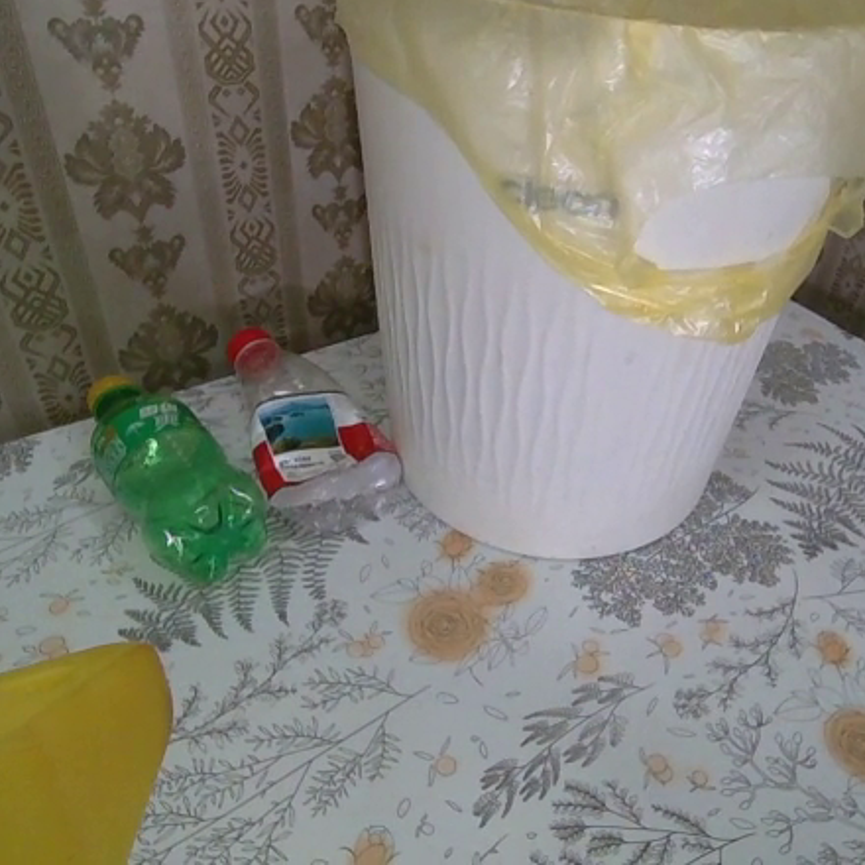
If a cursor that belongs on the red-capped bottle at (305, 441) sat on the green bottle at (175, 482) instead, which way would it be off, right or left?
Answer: left
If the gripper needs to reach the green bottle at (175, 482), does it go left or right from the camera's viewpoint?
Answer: left
